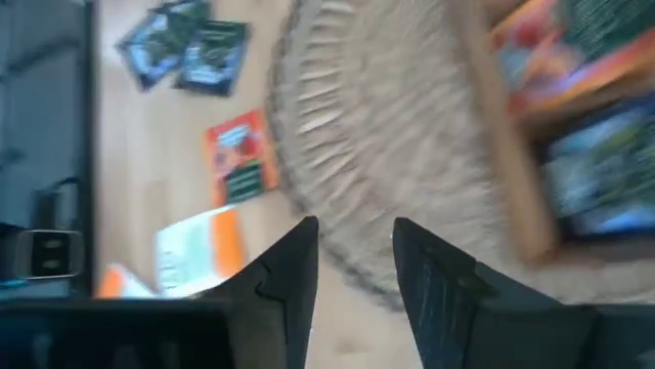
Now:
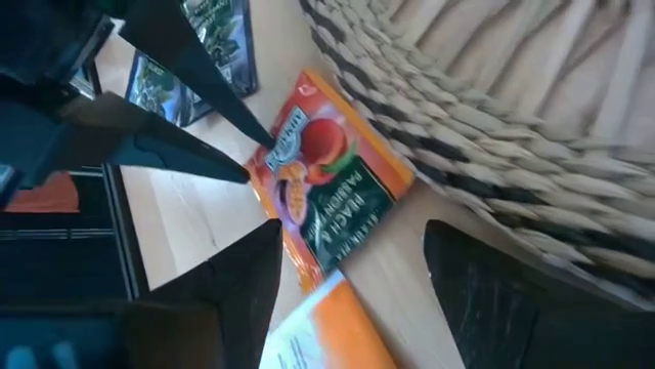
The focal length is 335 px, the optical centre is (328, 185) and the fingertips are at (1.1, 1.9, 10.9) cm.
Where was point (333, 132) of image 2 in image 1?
[256, 147]
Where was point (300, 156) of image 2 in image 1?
[237, 148]
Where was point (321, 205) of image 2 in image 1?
[238, 174]
